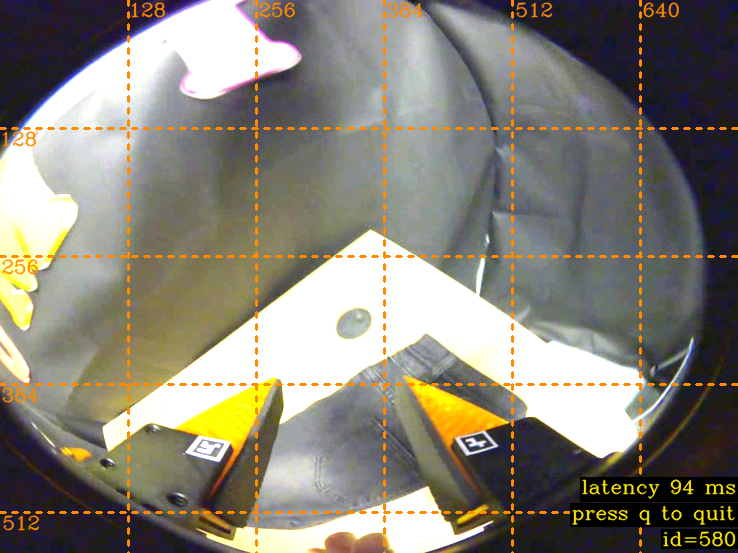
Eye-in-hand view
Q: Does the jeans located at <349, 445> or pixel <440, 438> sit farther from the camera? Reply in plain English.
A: Probably the jeans located at <349, 445>.
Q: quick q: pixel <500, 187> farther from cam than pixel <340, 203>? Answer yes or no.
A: yes
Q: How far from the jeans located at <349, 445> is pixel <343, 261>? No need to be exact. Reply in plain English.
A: They're about 32 centimeters apart.
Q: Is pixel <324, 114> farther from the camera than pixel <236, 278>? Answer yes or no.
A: no
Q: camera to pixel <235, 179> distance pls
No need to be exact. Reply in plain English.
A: Pixel <235, 179> sits about 26 centimeters away.
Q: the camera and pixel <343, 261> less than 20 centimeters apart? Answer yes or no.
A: no
